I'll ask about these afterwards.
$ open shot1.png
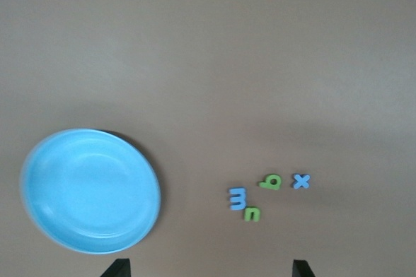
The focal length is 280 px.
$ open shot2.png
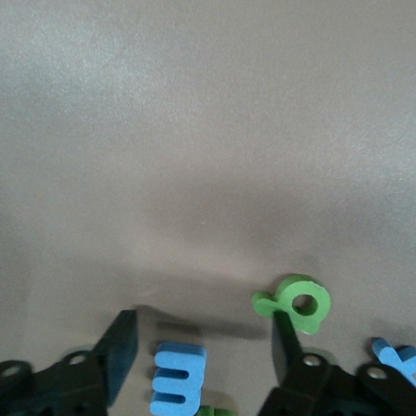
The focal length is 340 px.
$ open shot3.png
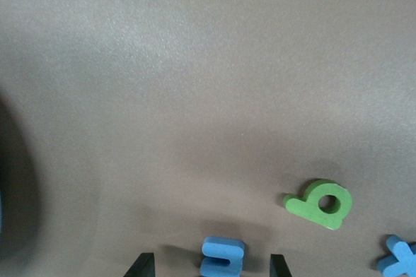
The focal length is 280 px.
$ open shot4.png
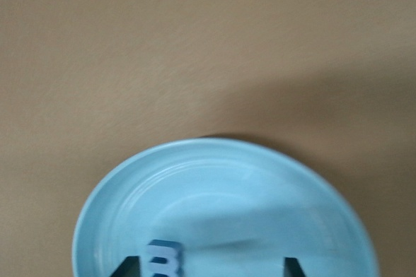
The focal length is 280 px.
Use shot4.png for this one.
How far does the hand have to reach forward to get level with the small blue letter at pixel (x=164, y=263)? 3.1 centimeters
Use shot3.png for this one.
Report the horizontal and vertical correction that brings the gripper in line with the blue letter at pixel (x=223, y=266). Right: 0.7 centimeters; up: 0.7 centimeters
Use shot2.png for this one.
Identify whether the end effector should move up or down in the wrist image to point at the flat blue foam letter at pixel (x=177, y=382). Down
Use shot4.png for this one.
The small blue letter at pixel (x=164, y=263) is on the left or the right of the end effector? Left
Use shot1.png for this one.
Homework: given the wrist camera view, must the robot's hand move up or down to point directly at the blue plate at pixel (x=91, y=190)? Up
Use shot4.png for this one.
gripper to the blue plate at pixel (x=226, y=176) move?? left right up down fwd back Right: 0.9 centimeters; up: 5.8 centimeters; forward: 1.9 centimeters
